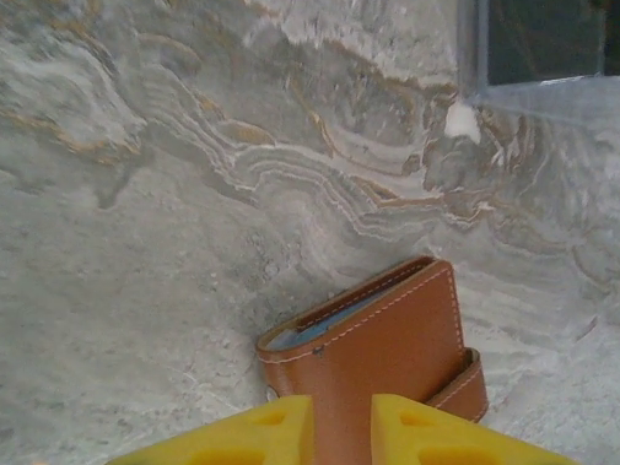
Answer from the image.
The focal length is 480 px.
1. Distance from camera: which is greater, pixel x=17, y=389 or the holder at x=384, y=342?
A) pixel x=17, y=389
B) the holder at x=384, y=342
B
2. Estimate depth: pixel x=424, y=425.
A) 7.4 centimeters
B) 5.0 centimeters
A
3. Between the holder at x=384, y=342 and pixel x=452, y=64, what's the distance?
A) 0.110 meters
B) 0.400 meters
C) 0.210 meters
A
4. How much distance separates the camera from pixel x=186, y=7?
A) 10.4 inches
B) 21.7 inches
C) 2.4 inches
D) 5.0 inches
D
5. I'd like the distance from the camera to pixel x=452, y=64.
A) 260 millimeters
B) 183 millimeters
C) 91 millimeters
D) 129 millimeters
B
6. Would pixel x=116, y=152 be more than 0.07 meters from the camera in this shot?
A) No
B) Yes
B
